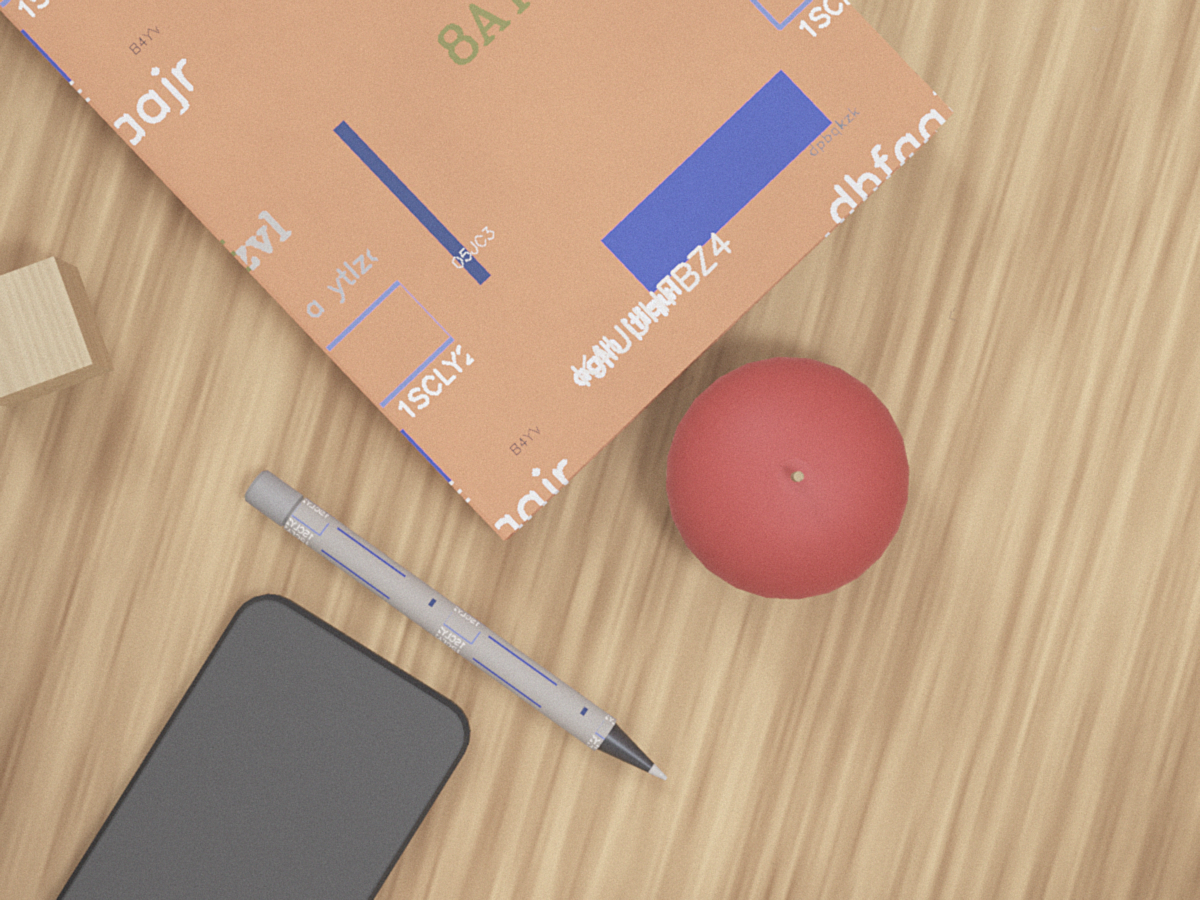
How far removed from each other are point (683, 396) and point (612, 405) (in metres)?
0.04

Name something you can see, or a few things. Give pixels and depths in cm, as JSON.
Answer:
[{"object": "pen", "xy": [444, 620], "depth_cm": 67.7}]

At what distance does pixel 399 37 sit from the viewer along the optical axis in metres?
0.66

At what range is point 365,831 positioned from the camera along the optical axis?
67.8cm

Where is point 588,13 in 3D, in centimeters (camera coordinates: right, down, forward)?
(-0.3, -11.4, 65.7)

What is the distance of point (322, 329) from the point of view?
0.66m

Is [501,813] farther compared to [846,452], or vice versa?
[501,813]

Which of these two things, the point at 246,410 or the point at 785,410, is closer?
the point at 785,410

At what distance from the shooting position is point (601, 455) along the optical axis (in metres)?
0.69

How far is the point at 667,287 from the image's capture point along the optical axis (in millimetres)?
655

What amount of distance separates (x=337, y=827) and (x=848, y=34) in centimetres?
25.1

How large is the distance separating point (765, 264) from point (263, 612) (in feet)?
0.54

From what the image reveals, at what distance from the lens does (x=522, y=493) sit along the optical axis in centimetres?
65.4

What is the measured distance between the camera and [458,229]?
2.150ft

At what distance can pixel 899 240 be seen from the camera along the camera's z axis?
0.69 metres

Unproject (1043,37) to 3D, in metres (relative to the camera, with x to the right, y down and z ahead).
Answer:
(0.122, -0.113, 0.691)

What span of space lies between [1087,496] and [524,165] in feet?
0.59
